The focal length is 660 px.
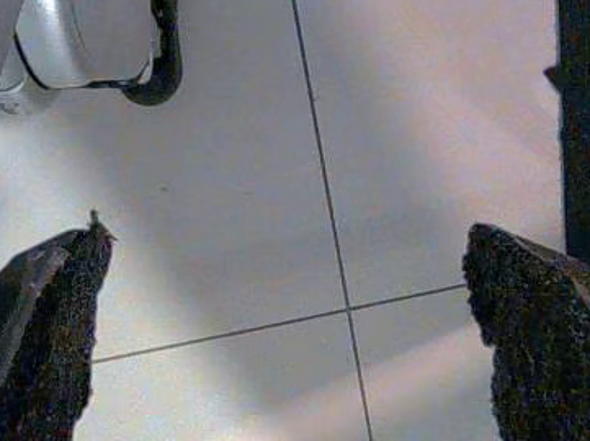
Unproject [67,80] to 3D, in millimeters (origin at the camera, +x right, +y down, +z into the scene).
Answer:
(-74, -45, 207)

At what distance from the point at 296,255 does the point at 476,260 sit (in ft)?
1.859

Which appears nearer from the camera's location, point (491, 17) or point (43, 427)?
point (43, 427)

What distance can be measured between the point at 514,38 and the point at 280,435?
0.495m

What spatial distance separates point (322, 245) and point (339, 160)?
93mm

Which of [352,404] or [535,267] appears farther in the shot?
[352,404]

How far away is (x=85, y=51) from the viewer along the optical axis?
0.206 m

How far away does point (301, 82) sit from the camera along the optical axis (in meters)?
0.606

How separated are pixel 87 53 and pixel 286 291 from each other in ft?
1.681

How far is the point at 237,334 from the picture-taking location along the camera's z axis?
28.20 inches

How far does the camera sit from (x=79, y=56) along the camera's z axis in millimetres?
202

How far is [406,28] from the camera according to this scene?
599 mm

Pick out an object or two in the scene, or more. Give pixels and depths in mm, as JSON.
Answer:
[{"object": "floor tiles", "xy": [391, 31], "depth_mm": 598}]

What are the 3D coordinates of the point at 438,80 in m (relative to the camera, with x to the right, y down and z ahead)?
(0.133, -0.131, 0.625)

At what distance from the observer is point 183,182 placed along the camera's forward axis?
625 millimetres

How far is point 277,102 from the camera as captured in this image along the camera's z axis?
60.9 centimetres

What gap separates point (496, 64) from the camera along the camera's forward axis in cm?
62.5

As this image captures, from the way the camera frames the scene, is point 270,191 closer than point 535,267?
No
